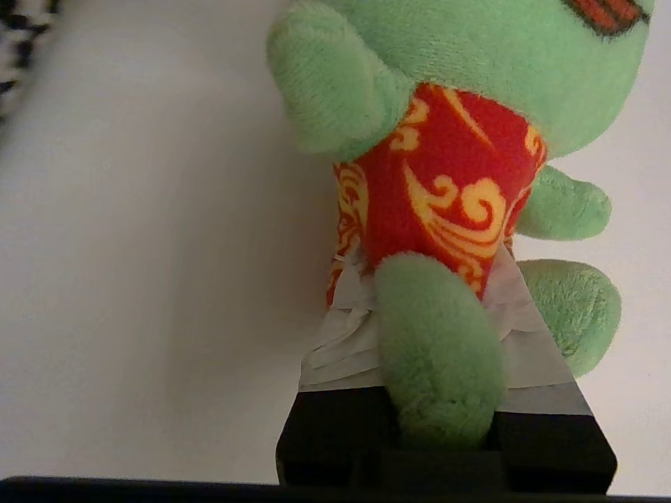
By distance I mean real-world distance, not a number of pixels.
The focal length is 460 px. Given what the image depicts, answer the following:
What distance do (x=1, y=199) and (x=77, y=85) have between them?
45 mm

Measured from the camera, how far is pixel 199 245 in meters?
0.15

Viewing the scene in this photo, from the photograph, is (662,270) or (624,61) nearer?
(624,61)

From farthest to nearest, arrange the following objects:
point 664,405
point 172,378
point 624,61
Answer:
point 664,405
point 172,378
point 624,61

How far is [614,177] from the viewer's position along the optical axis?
21.3cm

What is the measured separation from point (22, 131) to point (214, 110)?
0.06 m

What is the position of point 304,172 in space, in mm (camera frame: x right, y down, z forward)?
(-11, -29, 170)

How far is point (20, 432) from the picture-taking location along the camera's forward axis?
125 millimetres

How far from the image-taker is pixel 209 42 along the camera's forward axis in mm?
177

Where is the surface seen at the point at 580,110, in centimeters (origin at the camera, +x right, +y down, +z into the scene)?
(6.2, -3.6, 10.8)

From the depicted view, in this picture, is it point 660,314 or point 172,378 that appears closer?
point 172,378

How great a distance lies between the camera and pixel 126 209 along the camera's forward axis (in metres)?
0.15

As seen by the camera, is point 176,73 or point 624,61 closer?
point 624,61

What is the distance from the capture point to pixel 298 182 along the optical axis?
0.17 meters

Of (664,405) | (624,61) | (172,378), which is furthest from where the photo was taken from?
(664,405)

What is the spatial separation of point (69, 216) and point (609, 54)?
0.518ft

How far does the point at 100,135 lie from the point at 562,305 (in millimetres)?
152

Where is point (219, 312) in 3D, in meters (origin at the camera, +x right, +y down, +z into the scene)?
(-0.036, 0.019, 0.146)

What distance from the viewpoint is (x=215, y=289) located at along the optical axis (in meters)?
0.15

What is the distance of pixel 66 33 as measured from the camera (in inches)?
6.46

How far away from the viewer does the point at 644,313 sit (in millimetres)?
191

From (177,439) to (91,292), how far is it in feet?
0.16

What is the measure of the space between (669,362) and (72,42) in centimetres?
27.2
